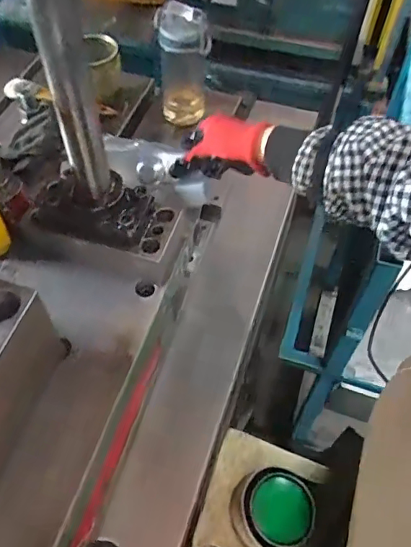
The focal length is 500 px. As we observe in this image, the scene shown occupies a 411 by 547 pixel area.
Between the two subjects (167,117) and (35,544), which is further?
(167,117)

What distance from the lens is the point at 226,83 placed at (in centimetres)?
179.5

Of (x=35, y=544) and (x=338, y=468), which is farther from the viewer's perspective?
(x=338, y=468)

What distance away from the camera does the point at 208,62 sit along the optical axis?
1.657 metres

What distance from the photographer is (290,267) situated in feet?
5.261

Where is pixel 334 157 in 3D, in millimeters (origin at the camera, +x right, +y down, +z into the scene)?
(115, -104, 445)

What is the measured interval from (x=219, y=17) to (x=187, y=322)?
133.0cm

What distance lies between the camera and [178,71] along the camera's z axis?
776mm

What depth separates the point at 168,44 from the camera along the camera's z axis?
728mm

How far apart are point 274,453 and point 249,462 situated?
0.030 metres

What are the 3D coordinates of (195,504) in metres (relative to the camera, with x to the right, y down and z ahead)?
(-0.011, 0.245, 0.529)

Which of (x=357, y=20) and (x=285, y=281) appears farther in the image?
(x=285, y=281)

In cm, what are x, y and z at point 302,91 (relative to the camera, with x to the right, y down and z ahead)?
(35.1, -66.1, 180.9)

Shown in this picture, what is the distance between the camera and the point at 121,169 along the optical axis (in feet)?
2.006

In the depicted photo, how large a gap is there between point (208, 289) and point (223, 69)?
4.314 feet

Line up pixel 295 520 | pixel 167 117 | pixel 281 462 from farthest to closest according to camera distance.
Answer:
pixel 167 117
pixel 281 462
pixel 295 520

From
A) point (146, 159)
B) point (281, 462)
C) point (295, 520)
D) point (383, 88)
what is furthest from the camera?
point (383, 88)

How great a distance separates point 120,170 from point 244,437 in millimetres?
352

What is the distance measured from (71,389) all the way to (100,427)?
0.043 meters

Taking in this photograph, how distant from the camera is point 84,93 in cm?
37.5

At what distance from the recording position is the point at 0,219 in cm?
49.7

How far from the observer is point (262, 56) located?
1621 millimetres

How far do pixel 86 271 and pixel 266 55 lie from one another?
1354mm
